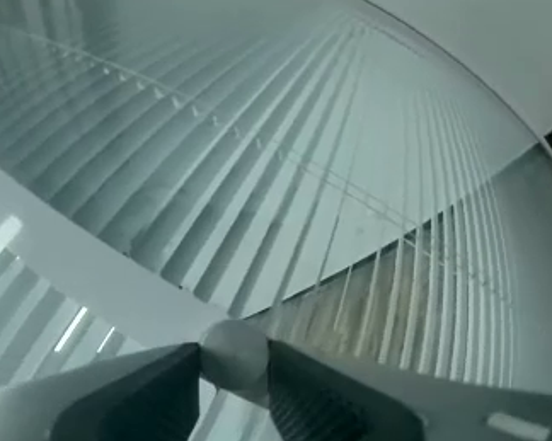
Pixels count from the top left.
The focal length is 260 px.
Query: For the small round knob at (235, 348) and the surface at (159, 431), whose distance to the camera is larger?
a. the surface at (159, 431)
b. the small round knob at (235, 348)
Result: b
Query: Relative to the camera, is the surface at (246, 19) farther off than the surface at (356, 370)?
a. No
b. Yes
Result: b
Query: For this image, determine the depth of the surface at (34, 203).
a. 5.8 inches
b. 2.4 inches
c. 3.8 inches
Result: c
Query: So how far is the small round knob at (235, 348) from the surface at (356, 370)?
a. 2.0 inches
b. 4.3 inches
Result: a
